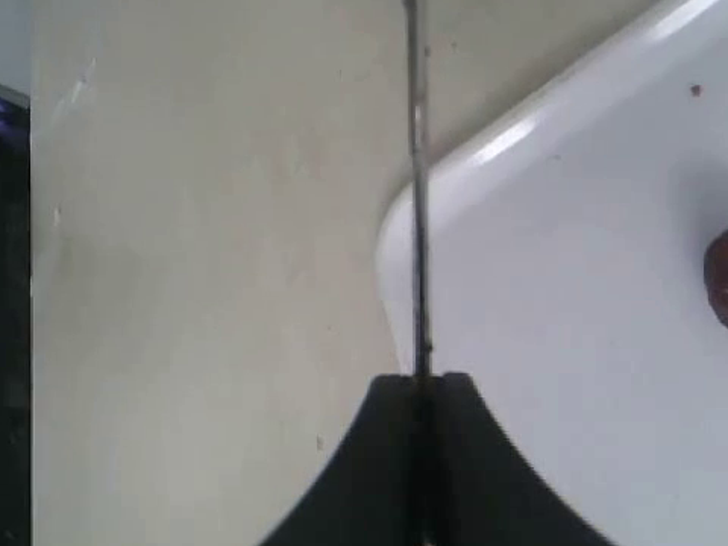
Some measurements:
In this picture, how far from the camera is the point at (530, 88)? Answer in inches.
10.9
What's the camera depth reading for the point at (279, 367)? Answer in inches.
12.5
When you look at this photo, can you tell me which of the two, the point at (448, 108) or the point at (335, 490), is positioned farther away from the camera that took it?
point at (448, 108)
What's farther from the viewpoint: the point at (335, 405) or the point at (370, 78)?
point at (370, 78)
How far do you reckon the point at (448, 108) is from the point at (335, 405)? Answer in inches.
5.0
